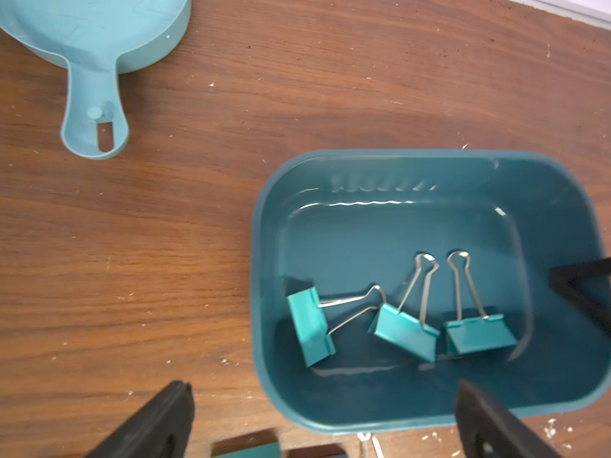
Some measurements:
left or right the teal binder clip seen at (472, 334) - Right
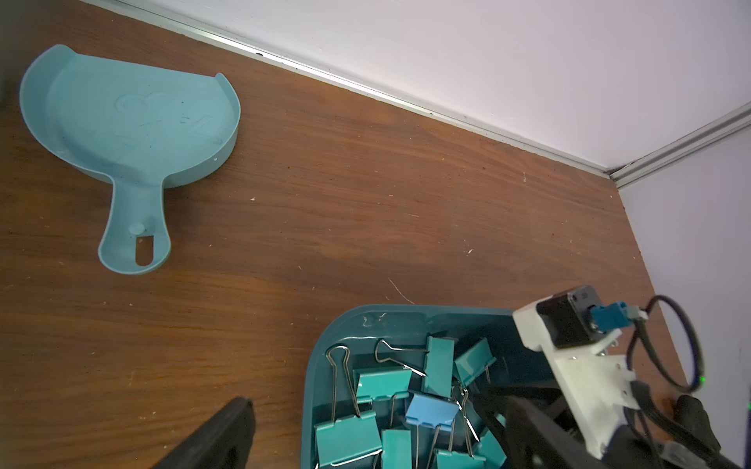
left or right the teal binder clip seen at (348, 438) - Left
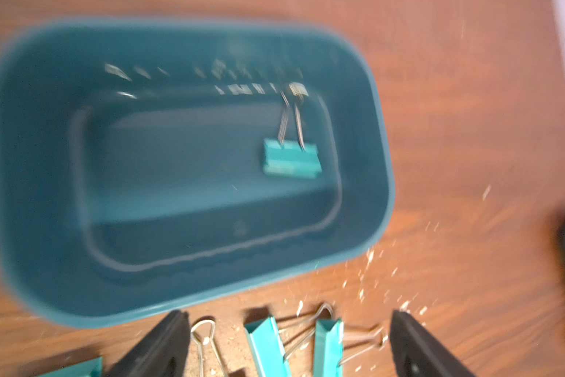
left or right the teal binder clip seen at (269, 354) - Left
